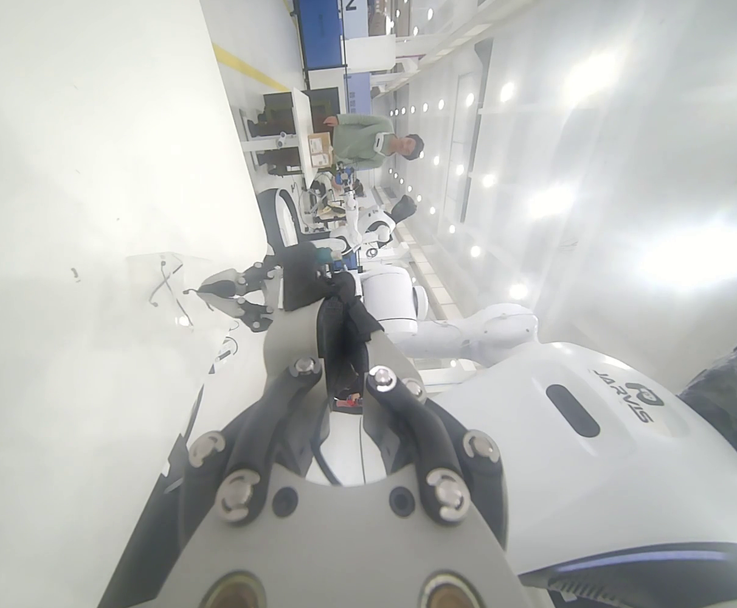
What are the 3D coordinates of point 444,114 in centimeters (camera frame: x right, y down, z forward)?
(157.1, -397.8, 594.0)

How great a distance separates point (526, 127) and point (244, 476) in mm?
5608

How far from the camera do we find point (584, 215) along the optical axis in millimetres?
3705

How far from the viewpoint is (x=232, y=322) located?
46.5 cm

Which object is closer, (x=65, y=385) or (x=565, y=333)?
(x=65, y=385)

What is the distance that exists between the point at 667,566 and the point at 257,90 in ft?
11.670

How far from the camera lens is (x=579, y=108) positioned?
3644mm

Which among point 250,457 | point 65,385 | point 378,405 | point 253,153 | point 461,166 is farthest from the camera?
point 461,166

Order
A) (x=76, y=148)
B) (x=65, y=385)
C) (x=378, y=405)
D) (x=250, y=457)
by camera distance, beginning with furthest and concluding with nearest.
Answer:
(x=76, y=148) → (x=65, y=385) → (x=378, y=405) → (x=250, y=457)

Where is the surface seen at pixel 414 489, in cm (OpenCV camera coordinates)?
(1.0, 4.4, 6.4)

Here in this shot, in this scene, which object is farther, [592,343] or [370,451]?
[592,343]

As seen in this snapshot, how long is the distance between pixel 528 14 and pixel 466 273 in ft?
12.751

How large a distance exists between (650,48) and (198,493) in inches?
191.65

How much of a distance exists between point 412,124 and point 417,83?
30.37 inches

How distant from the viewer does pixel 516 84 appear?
4.431m

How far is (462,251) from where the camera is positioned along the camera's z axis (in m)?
5.836

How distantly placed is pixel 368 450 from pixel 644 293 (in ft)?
13.624

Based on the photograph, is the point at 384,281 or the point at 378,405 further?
the point at 384,281

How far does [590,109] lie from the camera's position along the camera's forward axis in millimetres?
3541

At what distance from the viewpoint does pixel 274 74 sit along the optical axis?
3172 mm

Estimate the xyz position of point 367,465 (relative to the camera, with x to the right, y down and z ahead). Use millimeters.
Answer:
(-3, 209, 346)

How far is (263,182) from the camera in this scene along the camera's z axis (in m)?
2.369
